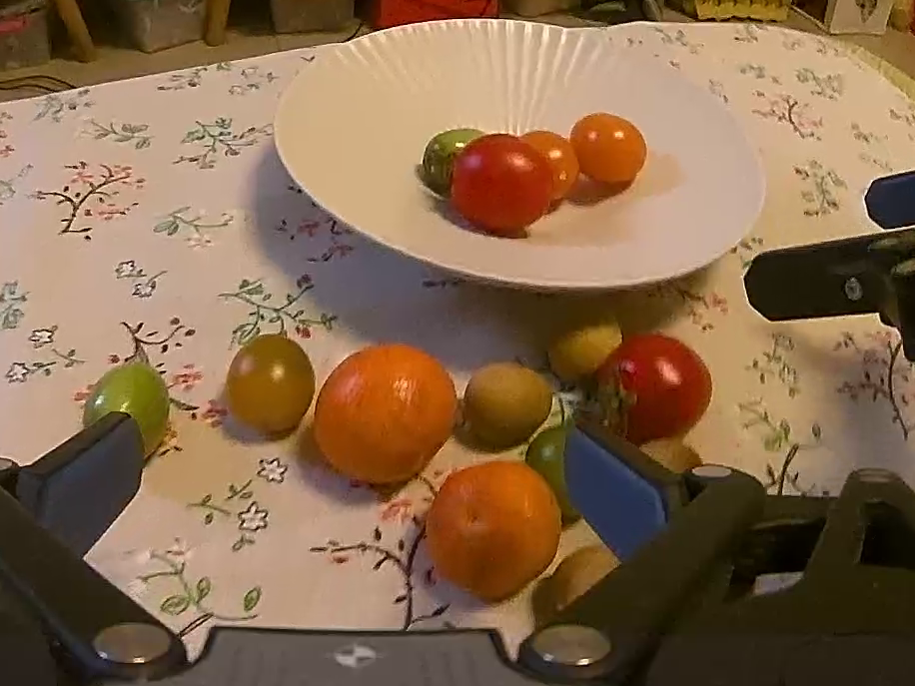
If the green fruit at (134, 390) is struck on the side facing toward the red tomato at (500, 192), which way does it get knocked from the camera's view, right or left?
left
Which way, right or left, would the green fruit at (134, 390) travel in the picture if someone kicked it straight away from the red tomato at (500, 192)?
left
